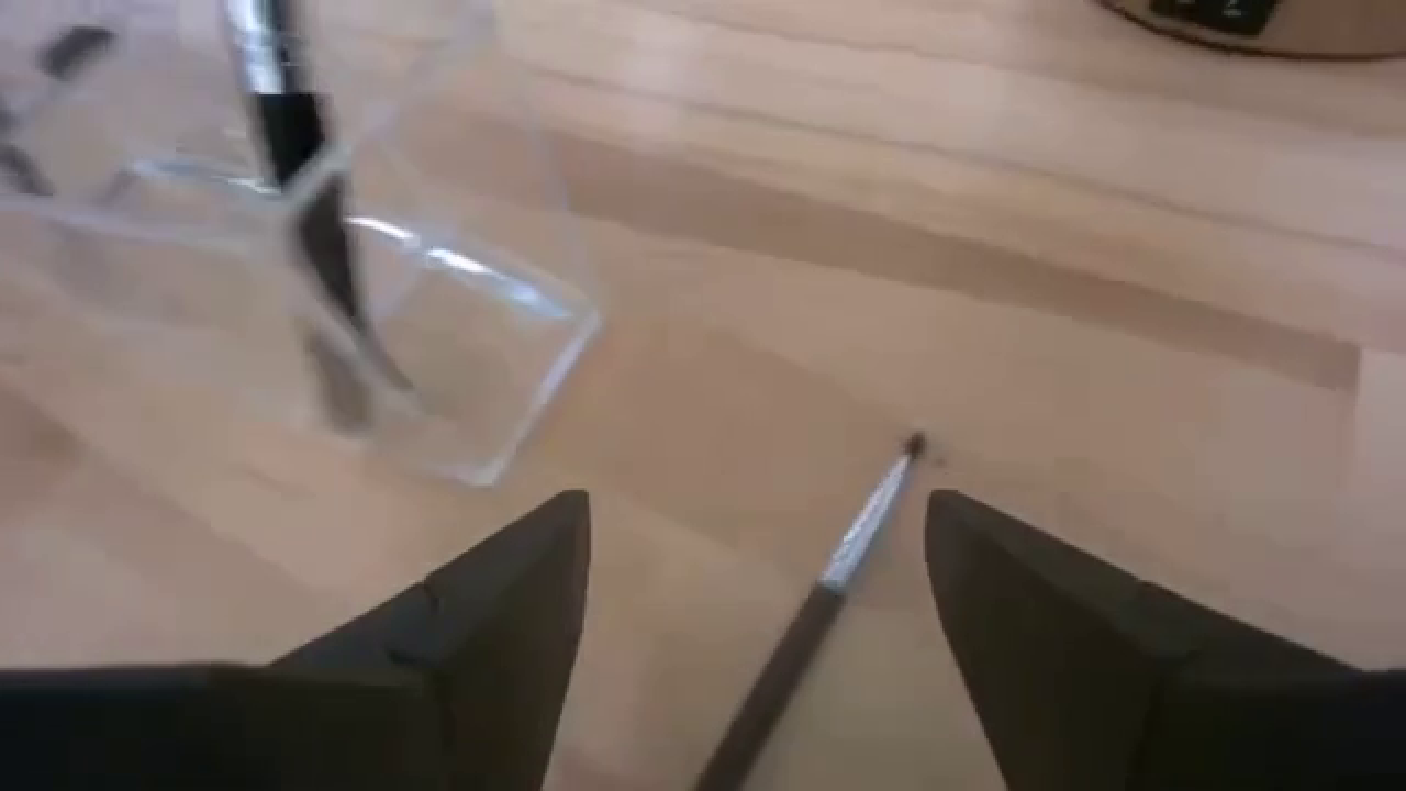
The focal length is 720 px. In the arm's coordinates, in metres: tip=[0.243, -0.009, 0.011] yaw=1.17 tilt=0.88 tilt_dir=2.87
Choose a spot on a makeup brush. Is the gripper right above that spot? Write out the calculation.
Makeup brush: at (774, 688)
Spot straight below the gripper: (777, 581)
Gap right in the image: about -0.001 m
Gap up in the image: about -0.020 m
Image right, in the arm's axes = (cos(yaw), sin(yaw)) = (cos(1.17), sin(1.17)) = (0.390, 0.921)
Image up, in the arm's axes = (-sin(yaw), cos(yaw)) = (-0.921, 0.390)
Move = gap right * image right + gap up * image up = -0.001 * (0.390, 0.921) + (-0.020) * (-0.921, 0.390) = (0.018, -0.009) m
Target = tip + move = (0.243, -0.009) + (0.018, -0.009) = (0.261, -0.018) m
Distance to move = sqrt(0.018^2 + (-0.009)^2) = 0.02012 m
Lined up (within 0.02 m)? 0.02012 >= 0.02, so no
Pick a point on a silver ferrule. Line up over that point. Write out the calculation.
Silver ferrule: at (851, 550)
Spot straight below the gripper: (777, 581)
Gap right in the image: about 0.014 m
Gap up in the image: about 0.005 m
Image right, in the arm's axes = (cos(yaw), sin(yaw)) = (cos(1.17), sin(1.17)) = (0.390, 0.921)
Image up, in the arm's axes = (-sin(yaw), cos(yaw)) = (-0.921, 0.390)
Move = gap right * image right + gap up * image up = 0.014 * (0.390, 0.921) + 0.005 * (-0.921, 0.390) = (0.001, 0.015) m
Target = tip + move = (0.243, -0.009) + (0.001, 0.015) = (0.244, 0.006) m
Distance to move = sqrt(0.001^2 + 0.015^2) = 0.015 m
Lined up before the move (within 0.02 m)? 0.015 < 0.02, so yes
